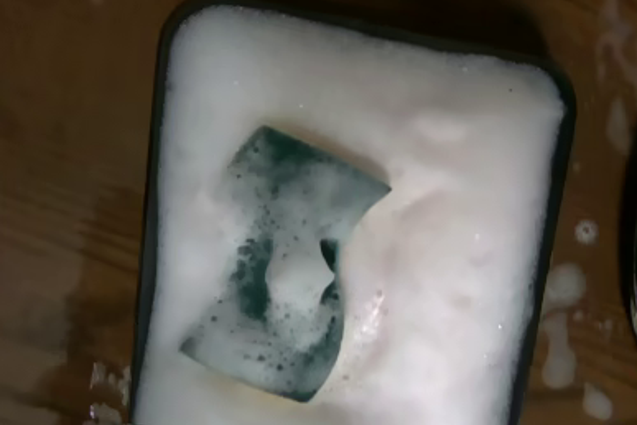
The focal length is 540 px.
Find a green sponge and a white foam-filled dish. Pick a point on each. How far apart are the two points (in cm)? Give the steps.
Green sponge: pixel (285, 267), depth ≈ 24.2 cm
White foam-filled dish: pixel (494, 218), depth ≈ 25.5 cm
Difference across the image ≈ 10.0 cm
Depth difference = 25.5 − 24.2 = 1.3 cm
Distance = √(difference across the image² + depth difference²) = √(10.0² + 1.3²) = 10.1 cm
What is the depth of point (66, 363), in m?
0.271
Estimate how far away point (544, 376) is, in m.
0.310
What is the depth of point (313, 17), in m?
0.233
